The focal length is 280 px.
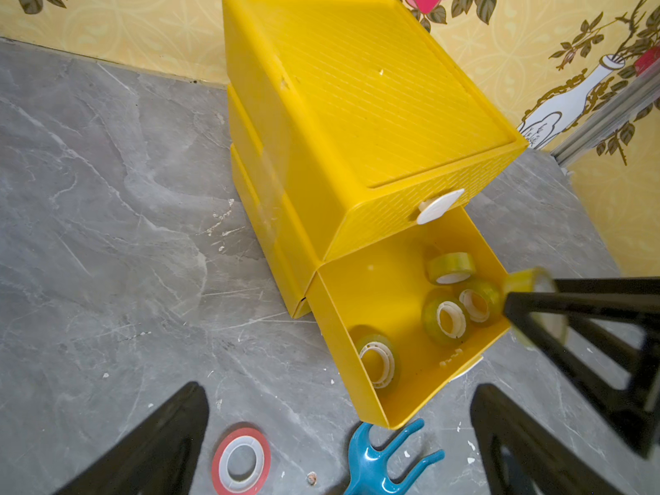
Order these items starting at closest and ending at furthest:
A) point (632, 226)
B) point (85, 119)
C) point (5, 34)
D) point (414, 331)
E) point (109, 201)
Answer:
point (414, 331)
point (109, 201)
point (85, 119)
point (5, 34)
point (632, 226)

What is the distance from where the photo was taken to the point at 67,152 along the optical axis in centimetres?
35.9

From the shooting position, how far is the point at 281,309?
0.34 metres

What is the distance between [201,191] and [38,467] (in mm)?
289

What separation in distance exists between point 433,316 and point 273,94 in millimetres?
242

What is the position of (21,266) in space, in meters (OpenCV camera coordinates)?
(-0.316, 0.018, 0.294)

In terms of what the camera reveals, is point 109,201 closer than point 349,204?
No

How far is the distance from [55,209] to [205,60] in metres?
0.32

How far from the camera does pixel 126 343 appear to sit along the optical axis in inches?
11.36

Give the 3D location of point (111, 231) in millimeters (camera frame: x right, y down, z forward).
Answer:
(-255, -18, 332)

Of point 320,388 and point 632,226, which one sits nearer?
point 320,388

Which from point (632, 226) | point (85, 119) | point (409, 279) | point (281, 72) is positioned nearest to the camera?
point (281, 72)

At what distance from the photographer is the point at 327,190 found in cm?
16.8

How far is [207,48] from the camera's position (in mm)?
460

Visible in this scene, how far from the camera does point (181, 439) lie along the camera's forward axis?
8.8cm

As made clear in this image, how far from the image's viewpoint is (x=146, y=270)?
1.062 feet

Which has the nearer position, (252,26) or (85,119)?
(252,26)

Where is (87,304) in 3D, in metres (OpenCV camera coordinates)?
(-0.250, 0.055, 0.294)

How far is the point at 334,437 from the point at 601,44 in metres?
0.76

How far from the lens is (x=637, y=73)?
55.5cm

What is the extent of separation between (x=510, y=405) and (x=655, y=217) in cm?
78.7

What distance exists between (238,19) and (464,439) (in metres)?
0.45

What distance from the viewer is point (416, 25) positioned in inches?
10.63
